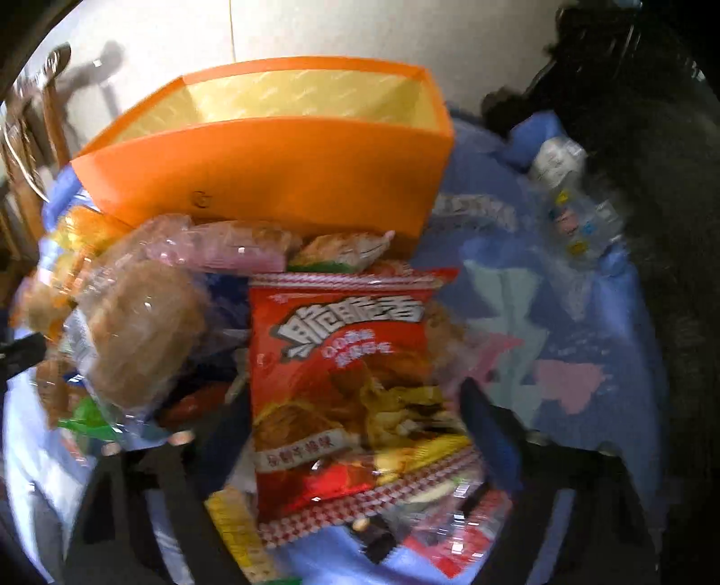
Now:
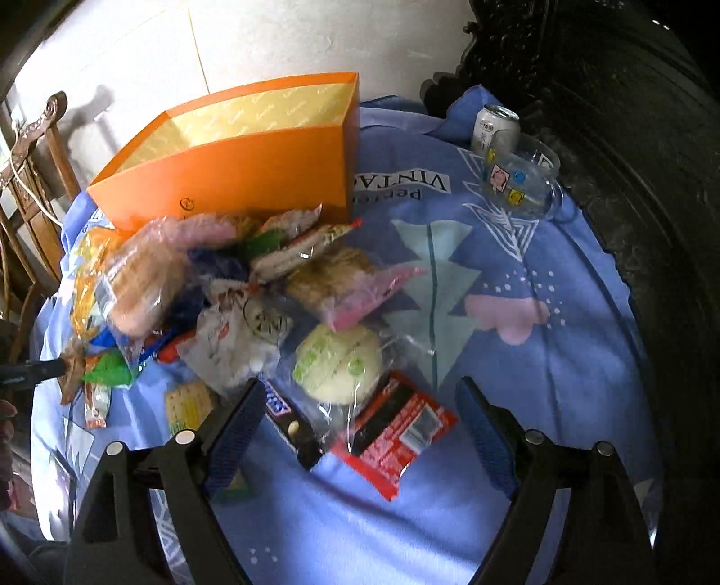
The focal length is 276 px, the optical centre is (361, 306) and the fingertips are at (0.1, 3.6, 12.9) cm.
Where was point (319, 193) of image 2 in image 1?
[387, 215]
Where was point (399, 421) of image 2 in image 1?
[480, 514]
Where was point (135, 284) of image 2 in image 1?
[126, 333]
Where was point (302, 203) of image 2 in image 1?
[362, 223]
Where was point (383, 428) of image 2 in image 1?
[464, 523]
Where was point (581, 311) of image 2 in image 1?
[626, 378]
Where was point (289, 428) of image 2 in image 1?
[355, 525]
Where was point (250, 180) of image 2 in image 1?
[288, 180]
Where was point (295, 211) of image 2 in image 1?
[357, 236]
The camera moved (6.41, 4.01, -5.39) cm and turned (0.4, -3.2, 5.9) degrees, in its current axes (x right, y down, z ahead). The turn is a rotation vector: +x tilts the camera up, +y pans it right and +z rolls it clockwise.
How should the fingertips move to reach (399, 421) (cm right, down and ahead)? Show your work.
Same point in image 1: (480, 514)
Lens distortion: too large to triangulate
Depth ≈ 16.4 cm
Right of the camera ≈ 2.4 cm
Down from the camera ≈ 7.4 cm
From the fingertips = (right, down, depth) - fingertips = (2.4, 7.4, 16.4) - (0.1, 3.6, 12.9) = (2.3, 3.8, 3.5) cm
Between the fingers? no
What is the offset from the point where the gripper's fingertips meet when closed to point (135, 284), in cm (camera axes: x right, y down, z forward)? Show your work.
Same point in image 1: (126, 333)
Lens distortion: too large to triangulate
Depth ≈ 14.6 cm
Right of the camera ≈ -16.0 cm
Down from the camera ≈ -1.5 cm
From the fingertips = (right, down, depth) - fingertips = (-16.0, -1.5, 14.6) - (0.1, 3.6, 12.9) = (-16.1, -5.1, 1.7) cm
Between the fingers? no
